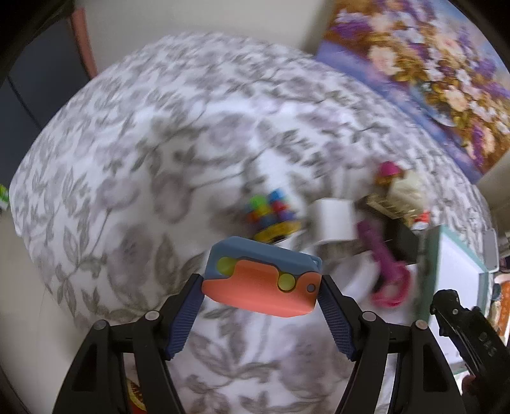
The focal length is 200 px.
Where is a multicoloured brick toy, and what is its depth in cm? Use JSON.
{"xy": [273, 220], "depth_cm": 16.5}
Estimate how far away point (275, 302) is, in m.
0.104
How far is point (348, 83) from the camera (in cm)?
31.9
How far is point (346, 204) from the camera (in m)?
0.186
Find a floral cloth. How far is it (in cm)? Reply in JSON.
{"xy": [144, 171], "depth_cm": 19.7}
